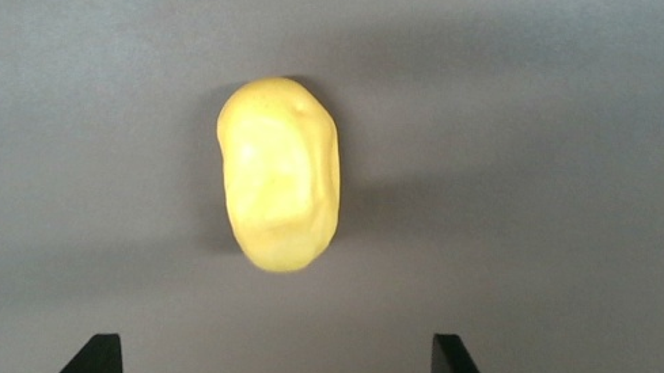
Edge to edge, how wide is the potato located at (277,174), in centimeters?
5 centimeters.
